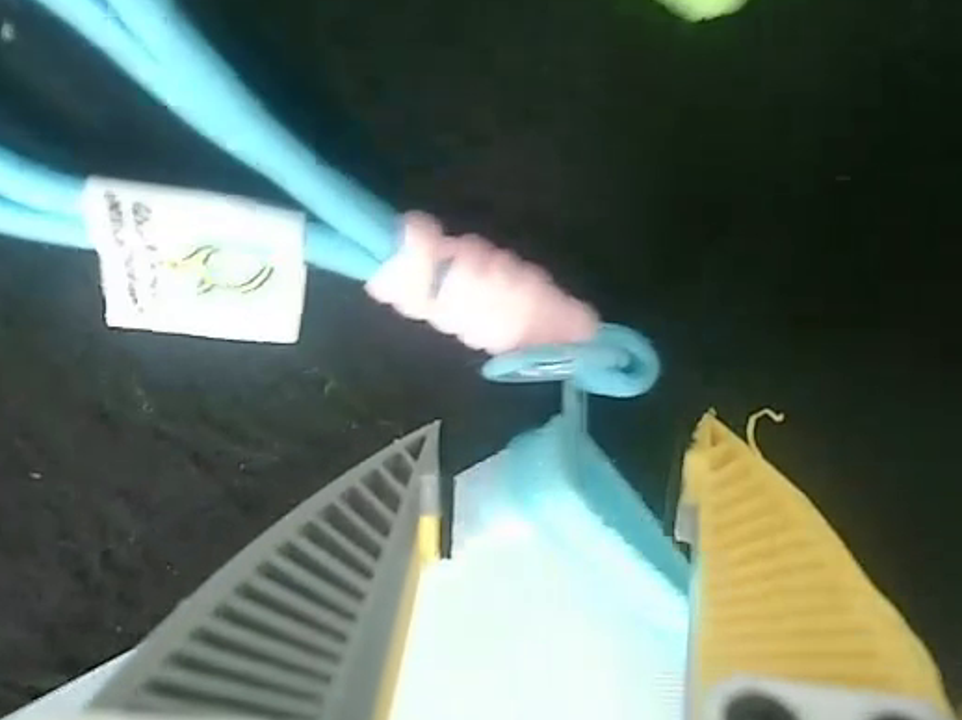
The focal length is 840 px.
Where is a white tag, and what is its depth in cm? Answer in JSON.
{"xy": [190, 262], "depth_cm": 14.1}
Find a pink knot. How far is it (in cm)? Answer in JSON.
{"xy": [470, 297], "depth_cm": 14.7}
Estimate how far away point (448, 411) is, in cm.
16.2
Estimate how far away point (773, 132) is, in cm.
14.0
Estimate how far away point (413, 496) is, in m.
0.117
